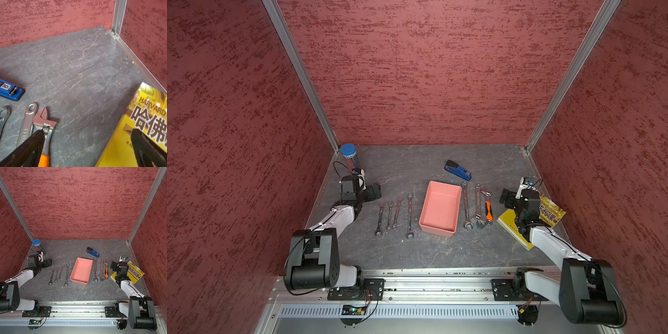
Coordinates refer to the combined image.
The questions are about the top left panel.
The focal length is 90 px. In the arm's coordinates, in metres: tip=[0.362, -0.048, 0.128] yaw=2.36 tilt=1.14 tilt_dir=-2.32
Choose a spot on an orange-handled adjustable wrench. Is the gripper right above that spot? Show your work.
Orange-handled adjustable wrench: at (45, 124)
Where the gripper would land: (91, 148)
Offset right in the picture ≈ -0.097 m
Offset up in the picture ≈ 0.040 m
Picture right, in the arm's axes = (cos(yaw), sin(yaw)) = (cos(2.36), sin(2.36)) = (-0.710, 0.704)
Picture up, in the arm's axes = (-sin(yaw), cos(yaw)) = (-0.704, -0.710)
Move = offset right · picture right + offset up · picture up = -0.097 · (-0.710, 0.704) + 0.040 · (-0.704, -0.710) = (0.041, -0.097) m
Target = tip + move = (0.362, -0.048) + (0.041, -0.097) = (0.403, -0.145) m
Distance to move = √(0.041² + (-0.097)²) = 0.105 m
Lined up (within 0.02 m)? 0.105 ≥ 0.02, so no
